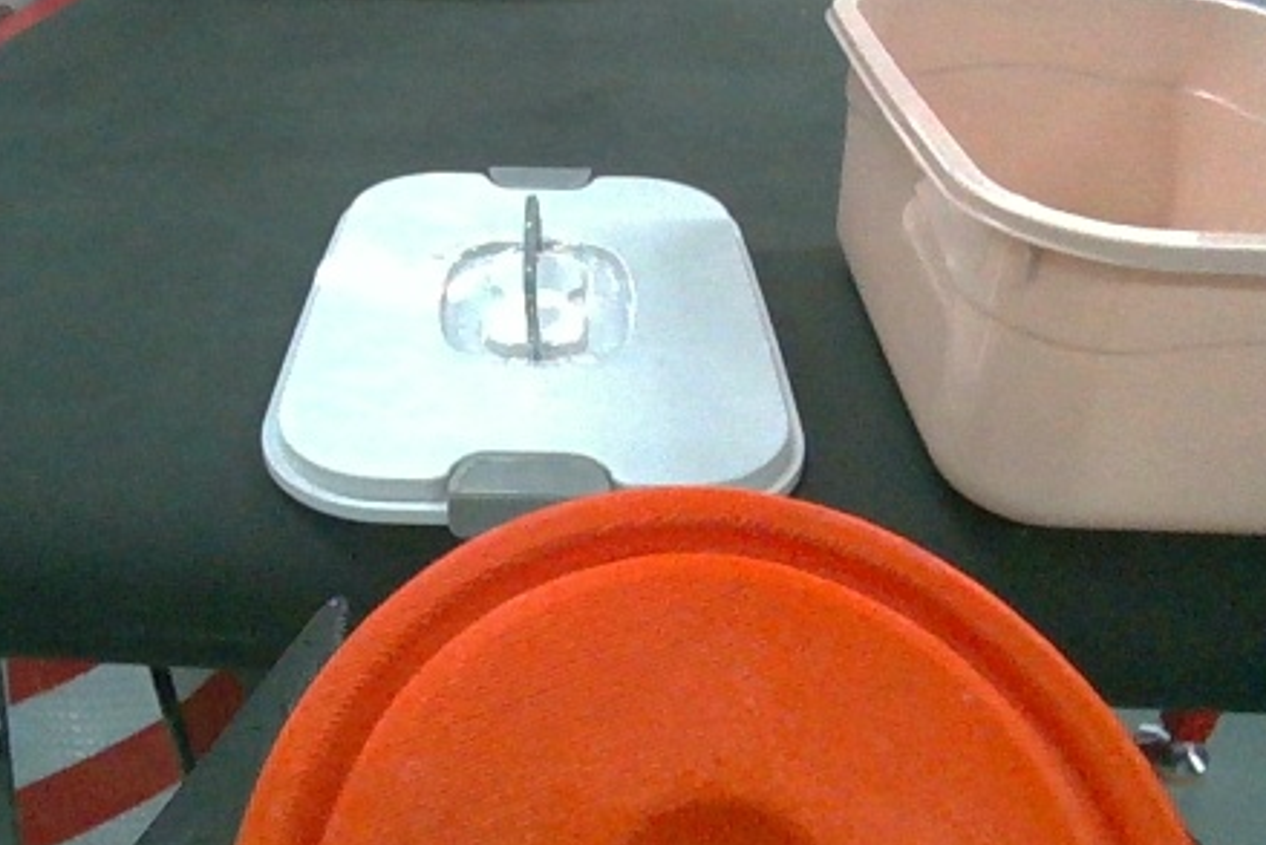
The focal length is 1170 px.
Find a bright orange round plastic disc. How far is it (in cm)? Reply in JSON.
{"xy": [690, 768], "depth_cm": 6.7}
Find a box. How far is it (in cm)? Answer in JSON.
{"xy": [1140, 278], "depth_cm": 38.2}
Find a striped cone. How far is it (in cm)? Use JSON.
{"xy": [93, 754], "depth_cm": 87.8}
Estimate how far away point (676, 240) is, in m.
0.669
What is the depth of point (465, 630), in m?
0.069
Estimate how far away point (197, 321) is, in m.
0.626
